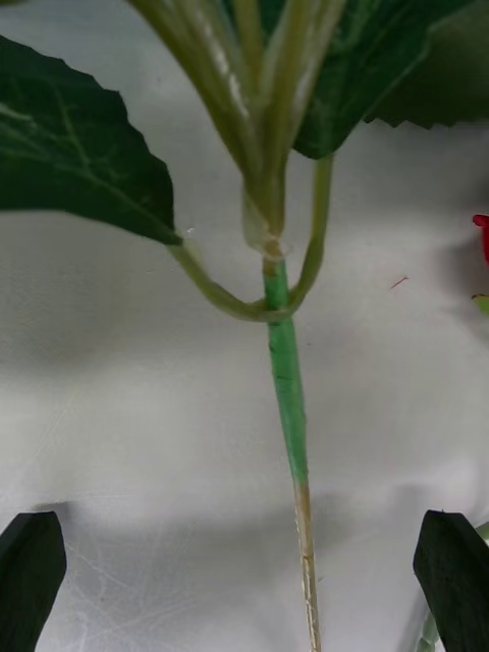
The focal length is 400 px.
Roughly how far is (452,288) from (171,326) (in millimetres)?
74

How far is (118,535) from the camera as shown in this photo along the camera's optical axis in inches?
4.38

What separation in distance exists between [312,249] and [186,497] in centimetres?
7.5

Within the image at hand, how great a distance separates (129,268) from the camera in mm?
90

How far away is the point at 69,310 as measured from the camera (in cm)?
9.1

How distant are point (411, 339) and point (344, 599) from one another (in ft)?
0.30

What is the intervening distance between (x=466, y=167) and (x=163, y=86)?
0.237ft

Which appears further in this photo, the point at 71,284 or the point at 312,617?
the point at 312,617

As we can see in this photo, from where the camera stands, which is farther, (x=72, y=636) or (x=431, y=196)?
(x=72, y=636)

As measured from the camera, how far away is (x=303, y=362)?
0.342ft

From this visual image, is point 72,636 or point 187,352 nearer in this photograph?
point 187,352

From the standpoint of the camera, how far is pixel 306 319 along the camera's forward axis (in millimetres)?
101

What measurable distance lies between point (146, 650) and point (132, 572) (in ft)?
0.11

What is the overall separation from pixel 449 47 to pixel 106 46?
7.0cm

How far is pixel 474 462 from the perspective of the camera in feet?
0.41

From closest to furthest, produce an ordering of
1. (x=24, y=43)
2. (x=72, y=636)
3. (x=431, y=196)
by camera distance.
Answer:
1. (x=24, y=43)
2. (x=431, y=196)
3. (x=72, y=636)

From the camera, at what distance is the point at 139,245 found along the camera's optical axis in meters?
0.09

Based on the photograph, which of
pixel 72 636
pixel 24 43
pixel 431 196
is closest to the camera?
pixel 24 43

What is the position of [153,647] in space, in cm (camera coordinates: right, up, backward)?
(-2.8, -10.3, -12.6)

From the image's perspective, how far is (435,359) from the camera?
0.11 meters

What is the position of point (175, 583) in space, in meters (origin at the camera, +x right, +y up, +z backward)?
(-0.020, -0.078, -0.119)

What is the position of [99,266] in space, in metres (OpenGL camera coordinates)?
(-0.032, 0.013, -0.089)

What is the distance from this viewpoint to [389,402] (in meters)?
0.11
